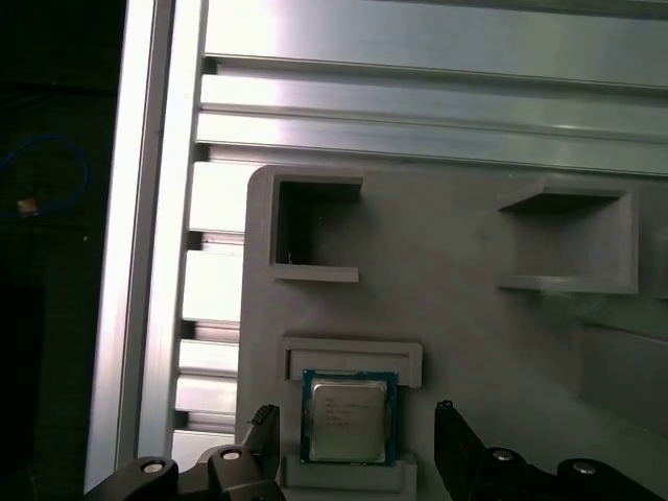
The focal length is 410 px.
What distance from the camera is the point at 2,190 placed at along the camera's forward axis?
1050 mm

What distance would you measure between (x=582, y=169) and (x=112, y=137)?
1.145 metres

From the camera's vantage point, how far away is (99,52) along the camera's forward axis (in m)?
1.061

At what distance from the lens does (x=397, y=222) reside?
177 millimetres

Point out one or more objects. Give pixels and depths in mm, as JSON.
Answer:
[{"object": "chip", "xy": [348, 415], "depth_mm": 160}]

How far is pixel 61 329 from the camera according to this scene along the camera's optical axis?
40.79 inches

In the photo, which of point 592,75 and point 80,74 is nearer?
point 592,75

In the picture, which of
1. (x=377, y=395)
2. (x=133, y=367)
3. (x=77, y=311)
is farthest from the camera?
(x=77, y=311)

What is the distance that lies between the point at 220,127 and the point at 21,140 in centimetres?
118.0

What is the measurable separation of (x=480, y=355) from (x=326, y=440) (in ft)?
0.240

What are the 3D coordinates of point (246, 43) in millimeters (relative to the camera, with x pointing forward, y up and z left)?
(187, 97, 40)

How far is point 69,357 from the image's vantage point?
1.033 metres

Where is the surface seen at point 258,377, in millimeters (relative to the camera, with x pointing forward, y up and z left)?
(176, -52, 32)

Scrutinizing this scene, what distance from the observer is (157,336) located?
183mm

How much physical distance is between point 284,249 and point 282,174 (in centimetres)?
2.8

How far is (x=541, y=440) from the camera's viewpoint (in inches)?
6.83

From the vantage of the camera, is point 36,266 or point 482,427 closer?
point 482,427

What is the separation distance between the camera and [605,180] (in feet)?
0.606
